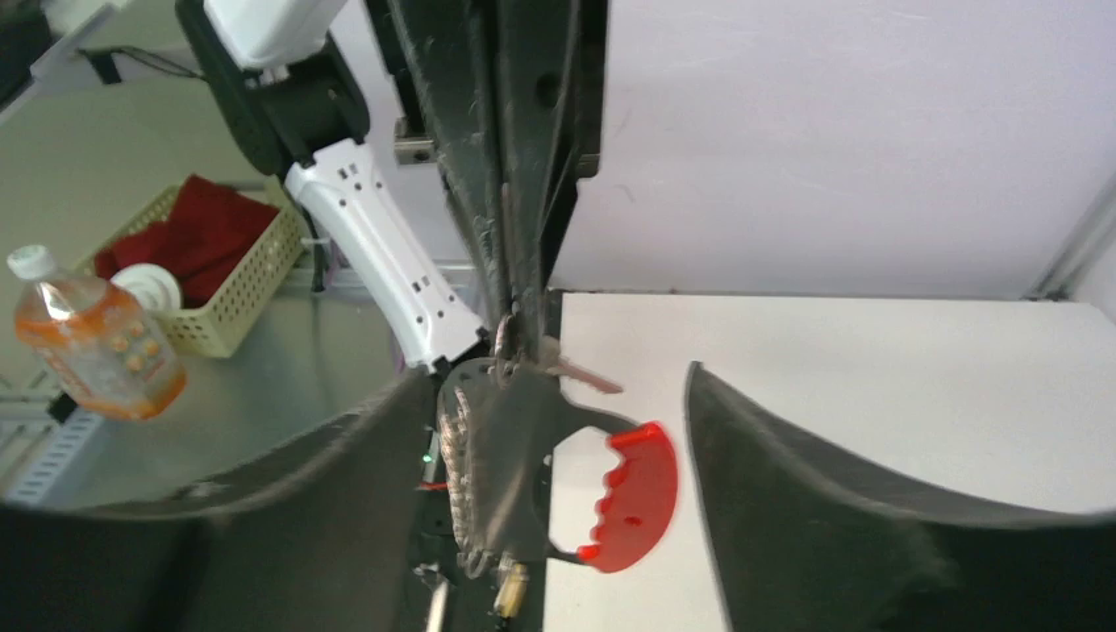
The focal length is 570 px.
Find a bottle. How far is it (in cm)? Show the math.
Location: (87, 328)
Edges: (17, 250), (158, 412)
Span in pixels = sqrt((158 - 17)**2 + (412 - 250)**2) = 215 px
Real span ~ 19.7 cm
Depth = focal length * real span / span in pixels = 570 * 19.7 / 215 = 52.2 cm
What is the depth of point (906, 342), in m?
0.69
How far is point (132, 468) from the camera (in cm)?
57.2
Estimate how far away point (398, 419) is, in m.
0.13
